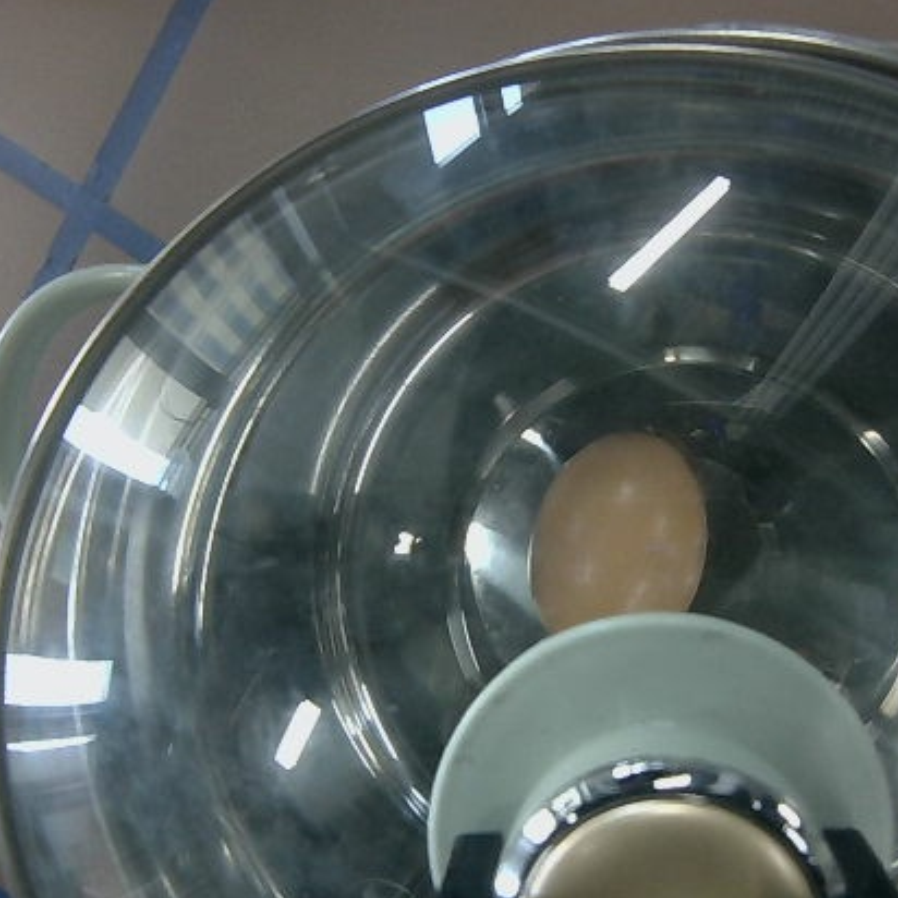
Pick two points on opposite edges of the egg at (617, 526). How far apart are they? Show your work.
Real span ~ 4.6 cm
Opposite edges: (532, 541), (704, 511)
Apparent span = sqrt((704 - 532)**2 + (541 - 511)**2) = 175 px
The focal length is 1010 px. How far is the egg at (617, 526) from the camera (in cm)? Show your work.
Distance = focal length * real span / apparent span = 1010 * 4.6 / 175 = 26.5 cm
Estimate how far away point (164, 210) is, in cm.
31.9
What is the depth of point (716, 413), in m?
0.273
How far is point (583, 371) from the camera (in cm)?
26.8
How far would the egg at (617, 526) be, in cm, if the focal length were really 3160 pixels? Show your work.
Distance = focal length * real span / apparent span = 3160 * 4.6 / 175 = 83.1 cm
